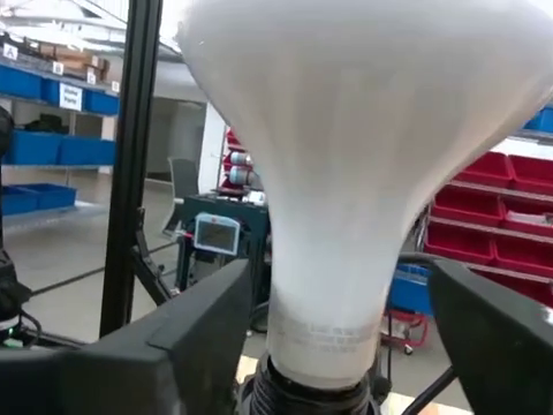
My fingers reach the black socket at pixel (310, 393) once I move 0.009m left, 0.030m down and 0.015m back.
